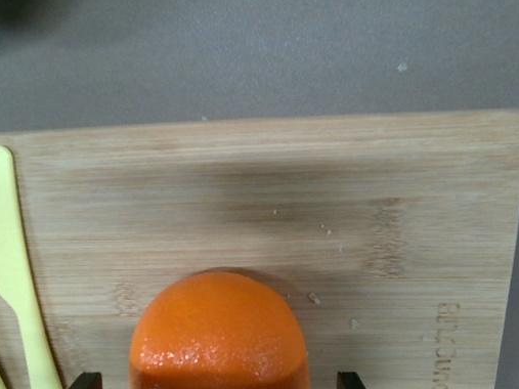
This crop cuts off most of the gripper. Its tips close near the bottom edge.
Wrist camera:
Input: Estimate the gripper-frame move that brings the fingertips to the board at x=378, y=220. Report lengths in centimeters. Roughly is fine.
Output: 7 centimeters to the right / 7 centimeters up / 2 centimeters forward
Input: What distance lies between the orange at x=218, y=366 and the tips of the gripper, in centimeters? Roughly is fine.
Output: Roughly 3 centimeters
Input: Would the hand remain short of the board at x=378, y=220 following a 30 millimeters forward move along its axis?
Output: Nope
